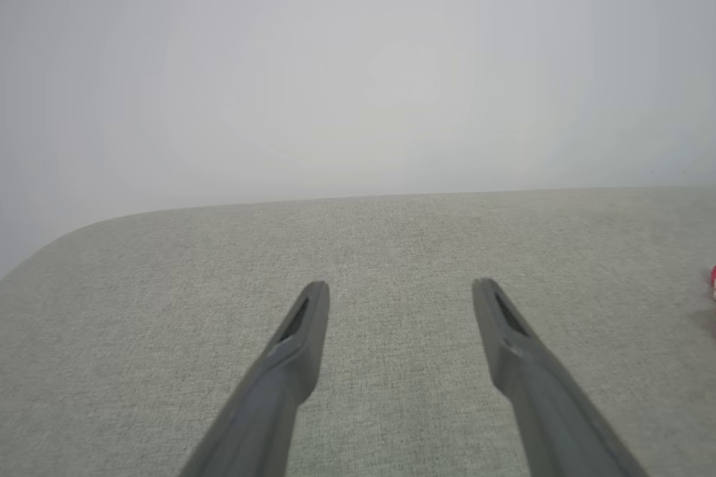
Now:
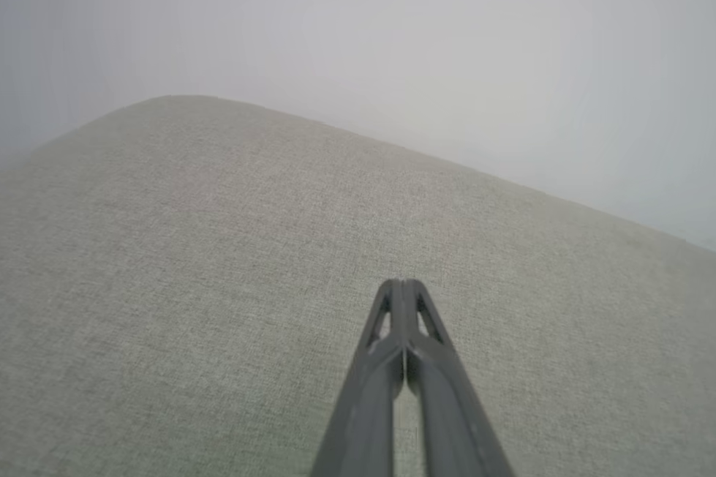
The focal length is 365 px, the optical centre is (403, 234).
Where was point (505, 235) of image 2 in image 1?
[456, 275]
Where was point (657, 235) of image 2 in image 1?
[629, 200]
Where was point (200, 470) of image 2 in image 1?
out of view
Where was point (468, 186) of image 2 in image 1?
[405, 225]
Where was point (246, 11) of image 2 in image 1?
[120, 113]
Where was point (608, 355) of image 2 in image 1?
[617, 402]
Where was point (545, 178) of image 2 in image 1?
[496, 170]
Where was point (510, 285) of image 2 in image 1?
[474, 348]
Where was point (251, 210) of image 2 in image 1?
[139, 368]
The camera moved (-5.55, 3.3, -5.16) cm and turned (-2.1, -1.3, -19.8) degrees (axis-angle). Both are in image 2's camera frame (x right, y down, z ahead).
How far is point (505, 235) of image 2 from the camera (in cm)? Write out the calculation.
In image 1: (456, 275)
Lens distortion: small
With the camera's turn undone = (456, 275) rotated by (2.1, 1.3, 19.8) degrees = (449, 279)
Parallax in x = 449 - 505 = -56 px
Pixels from centre = 449 - 403 = 46 px
Depth = (focal length * move right - pixels from centre * move ahead) / parallax = (365 * (-5.55) - 46 * (-5.16)) / (-56) = (-2025.75 - (-237.36)) / (-56) = -1788.39 / (-56) = 31.9 cm
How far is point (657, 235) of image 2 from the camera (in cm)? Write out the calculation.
In image 1: (629, 200)
Lens distortion: small
With the camera's turn undone = (629, 200) rotated by (2.1, 1.3, 19.8) degrees = (641, 267)
Parallax in y = 267 - 235 = 32 px
Pixels from centre = 267 - 234 = 33 px
Depth = (focal length * move down - pixels from centre * move ahead) / parallax = (365 * 3.3 - 33 * (-5.16)) / 32 = (1204.5 - (-170.28)) / 32 = 1374.78 / 32 = 43.0 cm
